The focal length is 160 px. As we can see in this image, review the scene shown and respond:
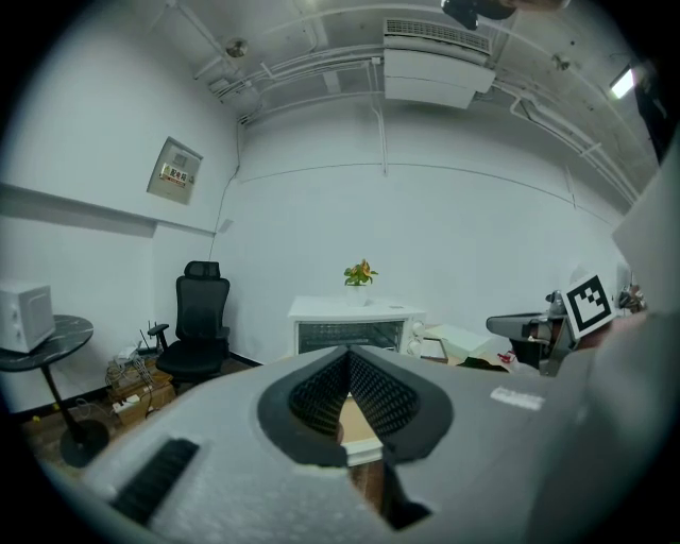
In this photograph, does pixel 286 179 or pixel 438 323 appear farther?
pixel 286 179

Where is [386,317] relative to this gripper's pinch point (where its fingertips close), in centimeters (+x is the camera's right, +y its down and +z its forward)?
(11.1, 8.3, 32.8)

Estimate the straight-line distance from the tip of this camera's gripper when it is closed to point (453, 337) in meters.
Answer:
0.89

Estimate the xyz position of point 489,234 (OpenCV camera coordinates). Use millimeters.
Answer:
(1233, -298, 1075)

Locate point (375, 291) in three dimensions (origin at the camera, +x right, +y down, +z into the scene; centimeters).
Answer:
(25.1, 18.1, 126.6)

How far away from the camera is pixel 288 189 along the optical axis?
4.681 ft

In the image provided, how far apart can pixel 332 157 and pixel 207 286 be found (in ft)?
5.40

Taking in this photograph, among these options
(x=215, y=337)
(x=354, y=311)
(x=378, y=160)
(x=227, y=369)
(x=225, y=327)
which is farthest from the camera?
(x=227, y=369)

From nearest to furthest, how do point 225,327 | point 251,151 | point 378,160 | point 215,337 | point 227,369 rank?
point 215,337 < point 225,327 < point 378,160 < point 227,369 < point 251,151

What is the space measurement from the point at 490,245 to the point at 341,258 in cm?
128.5

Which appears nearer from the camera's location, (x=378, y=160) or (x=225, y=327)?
(x=225, y=327)

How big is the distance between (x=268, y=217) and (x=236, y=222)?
0.45 metres

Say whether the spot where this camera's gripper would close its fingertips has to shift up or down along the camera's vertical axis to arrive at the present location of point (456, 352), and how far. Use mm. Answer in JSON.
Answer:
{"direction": "down", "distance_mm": 341}

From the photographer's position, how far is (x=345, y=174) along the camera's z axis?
132.3 centimetres

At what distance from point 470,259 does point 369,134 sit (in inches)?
58.18

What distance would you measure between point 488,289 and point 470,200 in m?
0.78

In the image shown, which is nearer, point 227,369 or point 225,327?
point 225,327

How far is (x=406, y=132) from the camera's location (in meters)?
1.21

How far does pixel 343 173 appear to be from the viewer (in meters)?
1.33

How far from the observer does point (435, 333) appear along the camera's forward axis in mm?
799

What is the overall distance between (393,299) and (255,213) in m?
1.58

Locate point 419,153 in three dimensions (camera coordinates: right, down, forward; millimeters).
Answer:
(681, -1057, 1197)

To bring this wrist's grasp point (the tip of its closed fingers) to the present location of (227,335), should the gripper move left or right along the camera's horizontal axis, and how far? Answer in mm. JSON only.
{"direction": "left", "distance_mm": 854}

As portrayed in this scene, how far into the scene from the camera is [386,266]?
4.106 ft

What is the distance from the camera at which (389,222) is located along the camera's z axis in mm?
1249

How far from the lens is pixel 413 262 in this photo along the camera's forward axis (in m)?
1.21

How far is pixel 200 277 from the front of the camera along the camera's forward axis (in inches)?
45.62
